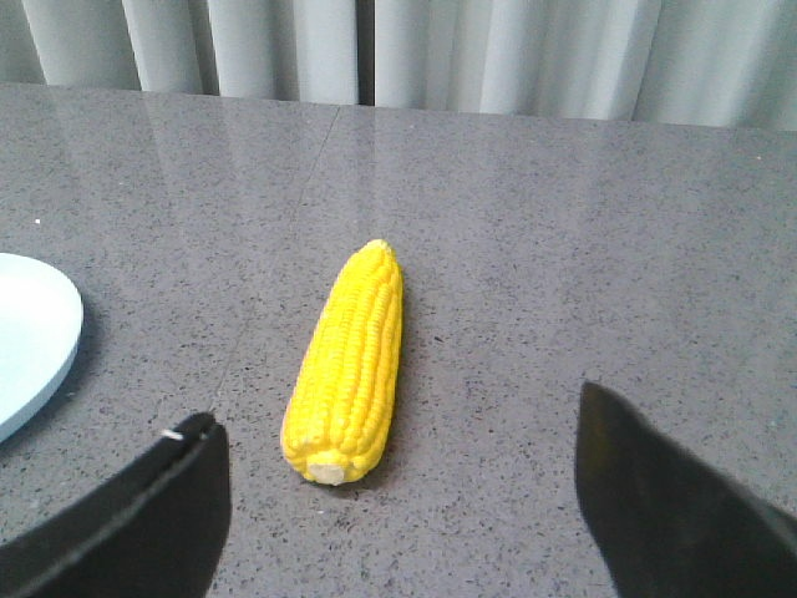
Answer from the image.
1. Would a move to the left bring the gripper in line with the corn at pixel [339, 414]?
Yes.
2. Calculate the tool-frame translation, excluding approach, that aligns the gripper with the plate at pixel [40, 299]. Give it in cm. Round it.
Left: 23 centimeters, down: 7 centimeters.
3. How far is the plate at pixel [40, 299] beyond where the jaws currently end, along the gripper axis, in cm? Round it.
26 centimeters.
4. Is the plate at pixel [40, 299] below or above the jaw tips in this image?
Above.
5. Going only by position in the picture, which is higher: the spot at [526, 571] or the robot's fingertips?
The robot's fingertips.
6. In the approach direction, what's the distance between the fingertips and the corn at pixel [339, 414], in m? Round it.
0.15 meters.
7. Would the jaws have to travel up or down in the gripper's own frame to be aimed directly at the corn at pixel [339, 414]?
Down.
